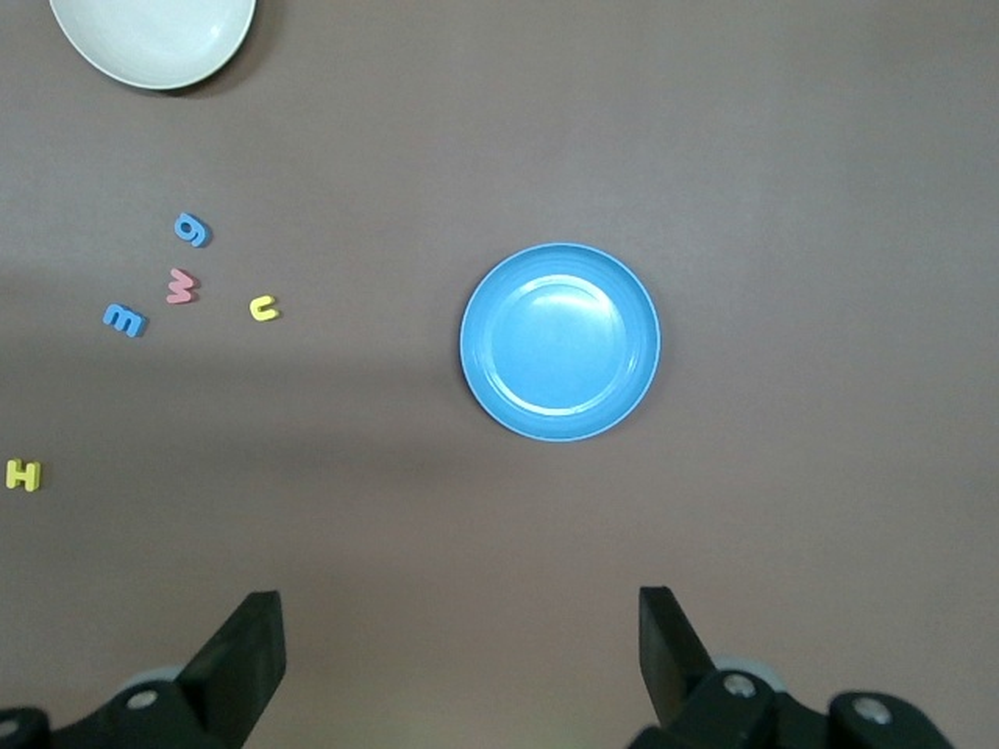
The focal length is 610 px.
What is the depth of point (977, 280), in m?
0.599
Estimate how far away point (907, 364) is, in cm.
61.3
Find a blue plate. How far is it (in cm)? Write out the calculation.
Position in the image: (559, 326)
Edge pixels: (461, 342), (659, 342)
Size in the image = 659 - 461 = 198 px
True size ≈ 19.6 cm
Distance = focal length × true size / size in the image = 610 × 19.6 / 198 = 60.4 cm
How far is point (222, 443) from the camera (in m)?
0.643
